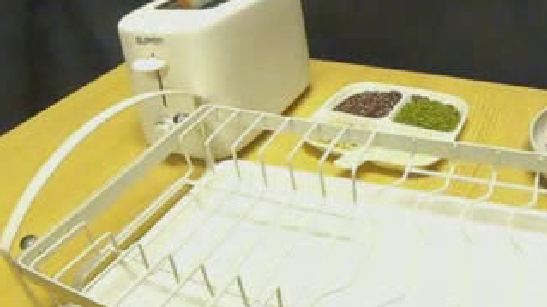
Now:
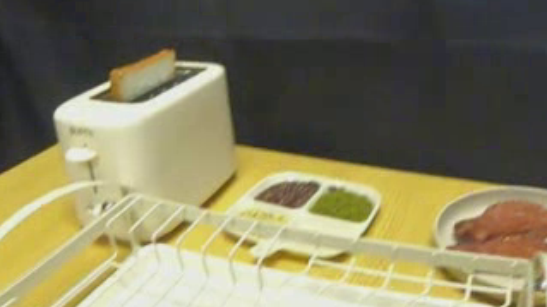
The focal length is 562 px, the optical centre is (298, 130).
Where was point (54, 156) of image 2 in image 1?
[115, 76]
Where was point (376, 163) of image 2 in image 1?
[458, 74]
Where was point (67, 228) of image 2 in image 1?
[133, 148]
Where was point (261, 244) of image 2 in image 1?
[348, 156]
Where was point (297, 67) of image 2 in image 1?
out of view
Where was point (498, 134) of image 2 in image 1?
out of view
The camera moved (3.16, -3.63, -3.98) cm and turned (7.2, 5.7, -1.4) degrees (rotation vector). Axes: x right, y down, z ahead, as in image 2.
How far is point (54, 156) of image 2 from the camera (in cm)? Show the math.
Match in image 1: (115, 76)
Lens distortion: too large to triangulate
Depth by eye ≈ 88.8 cm
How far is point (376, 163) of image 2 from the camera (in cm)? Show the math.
Match in image 1: (458, 74)
Lens distortion: too large to triangulate
Depth by eye ≈ 80.8 cm
